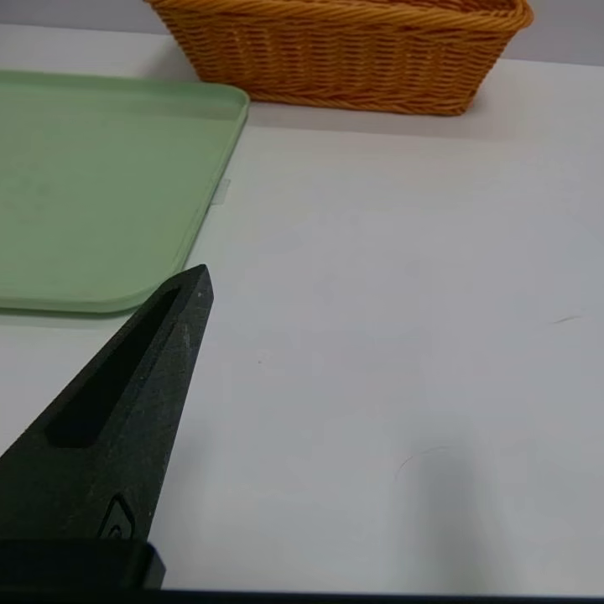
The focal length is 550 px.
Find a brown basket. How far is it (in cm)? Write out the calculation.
Position in the image: (378, 55)
Edge pixels: (188, 57), (497, 57)
Apparent size = 497 - 188 = 309 px
Real size ~ 23.9 cm
Distance = focal length * real size / apparent size = 550 * 23.9 / 309 = 42.5 cm
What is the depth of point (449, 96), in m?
0.438
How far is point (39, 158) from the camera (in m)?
0.360
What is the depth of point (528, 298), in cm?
28.9
